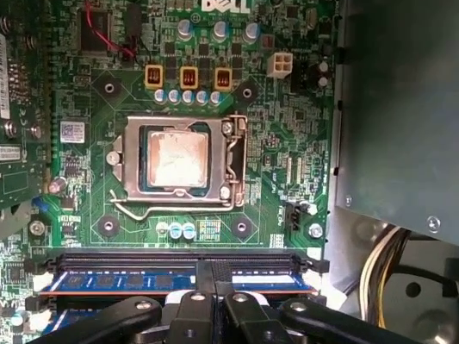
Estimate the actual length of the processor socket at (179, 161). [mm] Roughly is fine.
72 mm
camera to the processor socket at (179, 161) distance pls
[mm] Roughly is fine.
184 mm
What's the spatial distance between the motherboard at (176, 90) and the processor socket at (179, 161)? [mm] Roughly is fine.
38 mm
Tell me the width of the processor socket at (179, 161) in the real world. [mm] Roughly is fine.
50 mm
